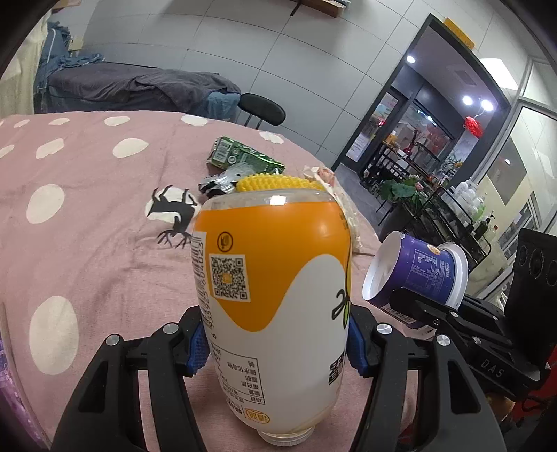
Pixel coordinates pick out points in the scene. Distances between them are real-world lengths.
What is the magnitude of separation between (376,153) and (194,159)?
463.4 centimetres

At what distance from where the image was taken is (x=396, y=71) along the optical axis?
0.92 metres

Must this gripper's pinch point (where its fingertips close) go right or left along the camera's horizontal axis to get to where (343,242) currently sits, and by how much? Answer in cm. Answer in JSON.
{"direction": "right", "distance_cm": 2.3}

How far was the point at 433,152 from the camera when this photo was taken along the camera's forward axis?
370.3cm

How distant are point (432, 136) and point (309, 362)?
5.35 meters

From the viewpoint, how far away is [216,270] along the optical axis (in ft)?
0.23

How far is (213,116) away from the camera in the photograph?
866mm

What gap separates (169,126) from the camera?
0.38 m

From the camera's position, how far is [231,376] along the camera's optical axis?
0.248 feet

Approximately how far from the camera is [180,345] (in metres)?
0.07

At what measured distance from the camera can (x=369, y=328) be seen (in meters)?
0.08

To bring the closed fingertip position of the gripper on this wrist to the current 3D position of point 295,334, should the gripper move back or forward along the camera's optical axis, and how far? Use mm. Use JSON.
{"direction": "back", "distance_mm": 63}

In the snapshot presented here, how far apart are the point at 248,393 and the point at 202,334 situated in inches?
1.35

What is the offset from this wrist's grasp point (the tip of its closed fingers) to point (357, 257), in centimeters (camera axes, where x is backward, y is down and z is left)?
(-18.2, 0.1, -11.9)

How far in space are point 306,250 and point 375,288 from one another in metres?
0.12

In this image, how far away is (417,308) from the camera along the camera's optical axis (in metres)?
0.11

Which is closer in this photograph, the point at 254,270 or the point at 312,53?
the point at 254,270

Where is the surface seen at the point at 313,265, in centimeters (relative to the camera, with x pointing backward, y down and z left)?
(-6.7, 1.0, -1.1)

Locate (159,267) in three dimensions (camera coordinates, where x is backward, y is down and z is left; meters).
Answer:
(-0.174, 0.032, 0.112)

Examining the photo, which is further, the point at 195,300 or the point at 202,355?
the point at 195,300

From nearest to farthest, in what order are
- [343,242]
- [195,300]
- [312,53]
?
[343,242] < [195,300] < [312,53]

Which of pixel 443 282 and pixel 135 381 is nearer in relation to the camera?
pixel 135 381

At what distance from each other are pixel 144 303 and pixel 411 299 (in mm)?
204

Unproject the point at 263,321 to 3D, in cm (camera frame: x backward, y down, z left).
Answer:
(-6.7, 2.9, 0.5)

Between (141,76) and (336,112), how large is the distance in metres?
1.14

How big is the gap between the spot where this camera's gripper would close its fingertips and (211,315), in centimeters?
6.1

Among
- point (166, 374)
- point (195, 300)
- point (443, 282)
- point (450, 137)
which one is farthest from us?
point (450, 137)
